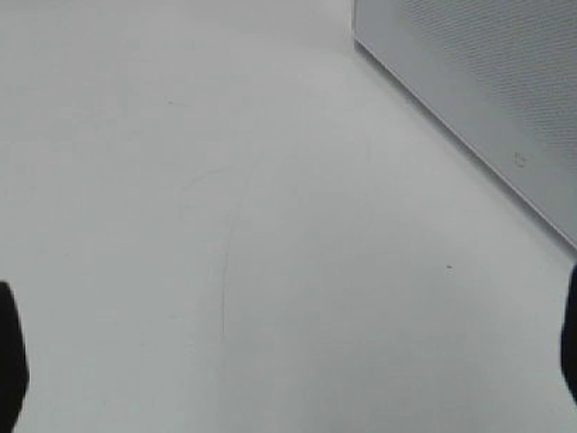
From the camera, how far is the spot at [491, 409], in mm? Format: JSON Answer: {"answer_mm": 375}
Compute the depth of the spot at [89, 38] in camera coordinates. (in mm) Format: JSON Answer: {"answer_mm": 558}
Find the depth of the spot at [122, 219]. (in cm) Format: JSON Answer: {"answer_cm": 45.1}
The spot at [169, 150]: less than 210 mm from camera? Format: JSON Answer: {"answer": false}
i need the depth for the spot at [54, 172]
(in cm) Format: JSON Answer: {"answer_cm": 47.5}
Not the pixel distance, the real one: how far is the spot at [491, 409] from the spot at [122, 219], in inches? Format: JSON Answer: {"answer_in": 9.8}
